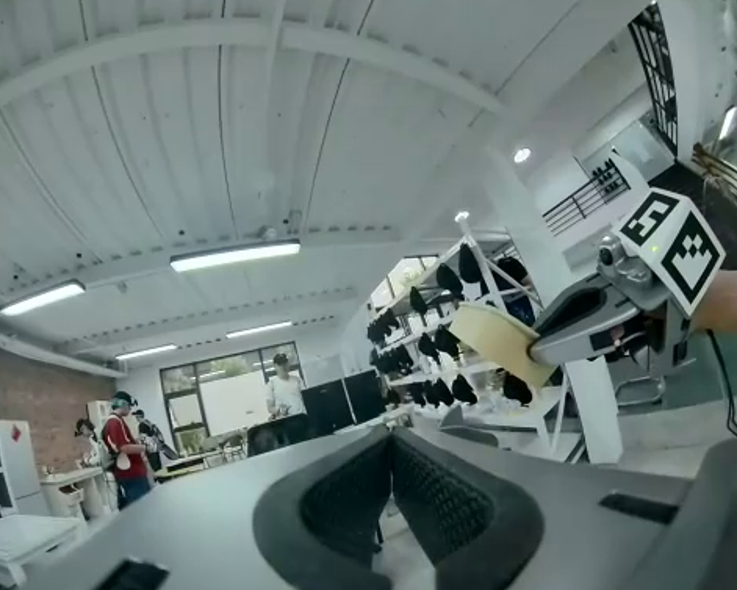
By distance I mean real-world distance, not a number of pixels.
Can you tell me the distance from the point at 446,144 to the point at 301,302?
11.661ft

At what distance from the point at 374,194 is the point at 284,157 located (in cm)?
105.2

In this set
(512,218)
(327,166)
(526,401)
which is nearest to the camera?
(526,401)

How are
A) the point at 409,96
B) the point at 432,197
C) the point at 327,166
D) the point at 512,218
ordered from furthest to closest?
the point at 432,197
the point at 327,166
the point at 512,218
the point at 409,96

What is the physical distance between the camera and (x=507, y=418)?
1380 millimetres

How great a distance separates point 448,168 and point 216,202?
2.222 m

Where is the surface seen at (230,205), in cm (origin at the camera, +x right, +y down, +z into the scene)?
(-127.1, -82.7, 197.8)

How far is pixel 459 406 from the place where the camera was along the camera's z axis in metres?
1.686

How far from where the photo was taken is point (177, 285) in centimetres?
277.6

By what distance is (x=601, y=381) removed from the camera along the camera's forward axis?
3.816ft

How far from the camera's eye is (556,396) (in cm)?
132.2

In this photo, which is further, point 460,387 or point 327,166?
point 327,166

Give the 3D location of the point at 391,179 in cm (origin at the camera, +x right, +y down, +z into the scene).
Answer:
(22.8, -119.4, 229.5)

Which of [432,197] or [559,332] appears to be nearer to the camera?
[559,332]

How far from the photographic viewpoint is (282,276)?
354.1 centimetres

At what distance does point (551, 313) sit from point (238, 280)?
3705 mm

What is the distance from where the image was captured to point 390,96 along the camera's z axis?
143.6 centimetres

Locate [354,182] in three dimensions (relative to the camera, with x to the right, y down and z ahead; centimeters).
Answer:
(-14.7, -110.5, 220.8)

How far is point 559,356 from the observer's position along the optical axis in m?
0.174

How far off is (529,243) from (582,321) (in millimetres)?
1822

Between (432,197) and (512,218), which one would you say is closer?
(512,218)

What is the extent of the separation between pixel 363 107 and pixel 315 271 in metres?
2.584

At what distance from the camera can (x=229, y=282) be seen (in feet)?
10.481
